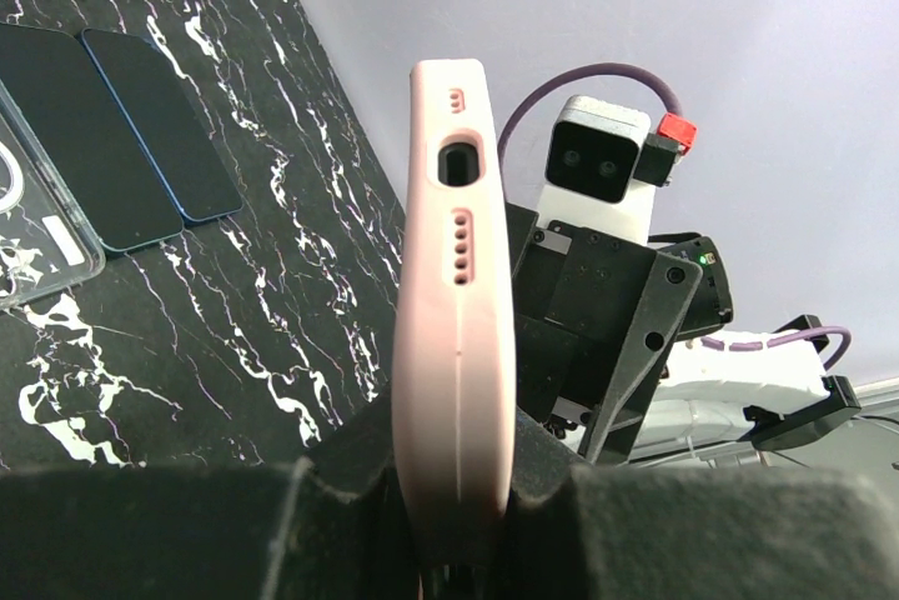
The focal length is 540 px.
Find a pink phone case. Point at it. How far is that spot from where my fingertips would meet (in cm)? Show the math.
Where the fingertips would meet: pixel (448, 369), depth ≈ 14.9 cm
Pink phone case: pixel (453, 331), depth ≈ 6.5 cm
Forward = object depth − fingertip depth = 6.5 − 14.9 = -8.4 cm
Right of the fingertips ≈ 0.2 cm
Down from the fingertips ≈ -1.4 cm
Distance = √(forward² + right² + down²) = √((-8.4)² + 0.2² + (-1.4)²) = 8.5 cm
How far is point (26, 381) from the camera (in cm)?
27.1
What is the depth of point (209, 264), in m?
0.405
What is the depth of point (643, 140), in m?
0.249
